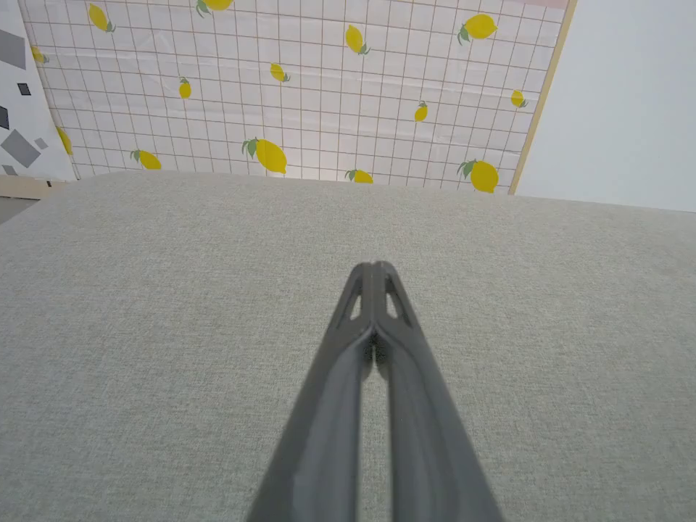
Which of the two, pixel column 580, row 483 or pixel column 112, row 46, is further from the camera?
pixel column 112, row 46
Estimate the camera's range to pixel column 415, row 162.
37.4 inches
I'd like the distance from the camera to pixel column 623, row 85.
36.9 inches
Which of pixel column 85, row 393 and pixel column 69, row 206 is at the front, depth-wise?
pixel column 85, row 393
